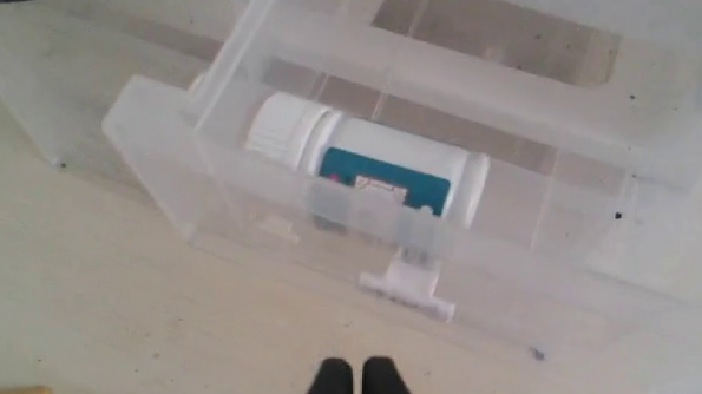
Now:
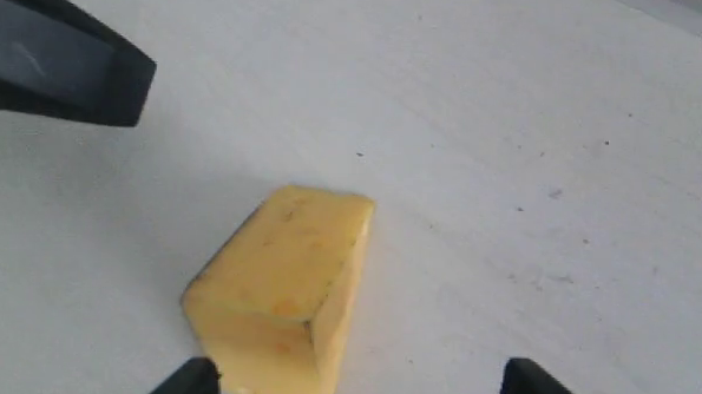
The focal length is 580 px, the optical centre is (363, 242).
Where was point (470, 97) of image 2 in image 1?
[102, 308]
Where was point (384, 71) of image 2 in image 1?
[46, 301]
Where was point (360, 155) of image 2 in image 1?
[39, 360]
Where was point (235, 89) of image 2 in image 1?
out of view
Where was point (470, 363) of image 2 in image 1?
out of view
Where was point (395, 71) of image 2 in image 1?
[54, 300]
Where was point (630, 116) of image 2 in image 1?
[193, 301]
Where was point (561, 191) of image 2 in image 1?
[158, 354]
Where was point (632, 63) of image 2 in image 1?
[193, 269]
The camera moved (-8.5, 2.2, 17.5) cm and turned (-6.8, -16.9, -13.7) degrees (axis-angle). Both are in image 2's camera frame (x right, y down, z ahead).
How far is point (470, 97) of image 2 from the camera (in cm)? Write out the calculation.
Same point in image 1: (102, 308)
Lens distortion: small
Corrected for the turn = (102, 308) rotated by (6.8, 16.9, 13.7) degrees = (288, 198)
Parallax in x = 288 - 470 = -182 px
Pixels from centre = 288 - 363 = -75 px
Depth = (focal length × move right - pixels from centre × move ahead) / parallax = (580 × (-8.5) - (-75) × 17.5) / (-182) = (-4930 - (-1312.5)) / (-182) = -3617.5 / (-182) = 19.9 cm
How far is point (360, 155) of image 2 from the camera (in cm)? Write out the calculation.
Same point in image 1: (39, 360)
Lens distortion: small
Corrected for the turn = (39, 360) rotated by (6.8, 16.9, 13.7) degrees = (229, 230)
Parallax in x = 229 - 360 = -131 px
Pixels from centre = 229 - 363 = -134 px
Depth = (focal length × move right - pixels from centre × move ahead) / parallax = (580 × (-8.5) - (-134) × 17.5) / (-131) = (-4930 - (-2345)) / (-131) = -2585 / (-131) = 19.7 cm
